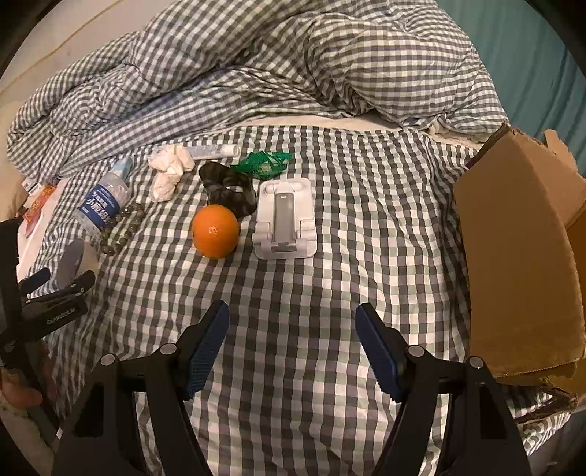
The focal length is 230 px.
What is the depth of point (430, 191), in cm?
25.1
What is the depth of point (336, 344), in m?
0.182
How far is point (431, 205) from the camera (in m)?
0.241
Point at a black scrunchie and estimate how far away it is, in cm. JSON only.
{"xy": [227, 188], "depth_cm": 23.5}
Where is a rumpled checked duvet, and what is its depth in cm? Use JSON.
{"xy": [256, 70], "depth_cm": 31.1}
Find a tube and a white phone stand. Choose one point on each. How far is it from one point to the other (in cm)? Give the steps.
Tube: at (214, 151), depth ≈ 30.7 cm
White phone stand: at (285, 220), depth ≈ 23.4 cm
Gap across the image ≈ 16.1 cm
Depth gap = 30.7 − 23.4 = 7.3 cm
Straight-line distance = √(gap across the image² + depth gap²) = √(16.1² + 7.3²) = 17.7 cm
